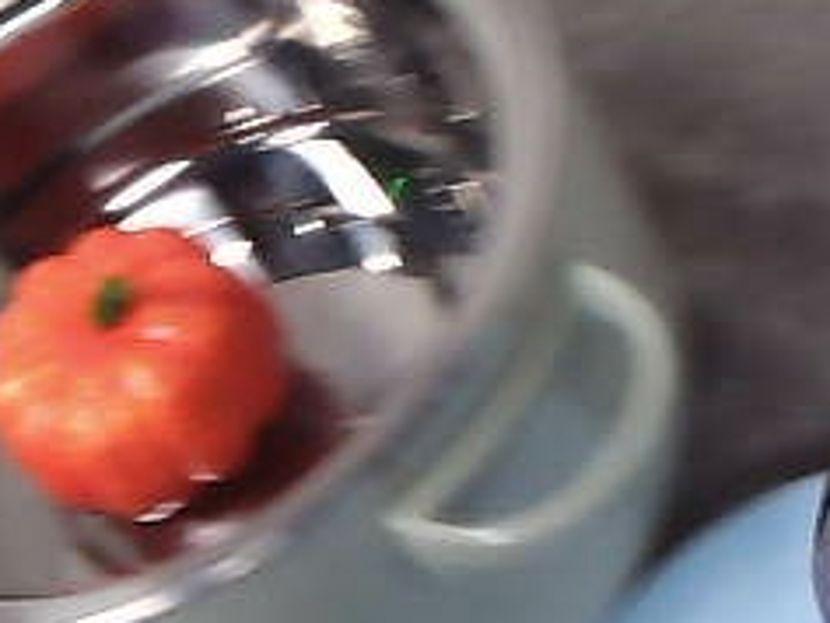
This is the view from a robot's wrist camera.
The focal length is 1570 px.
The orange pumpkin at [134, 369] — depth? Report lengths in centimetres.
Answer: 39.5 cm.
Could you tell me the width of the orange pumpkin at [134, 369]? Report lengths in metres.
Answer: 0.080 m.
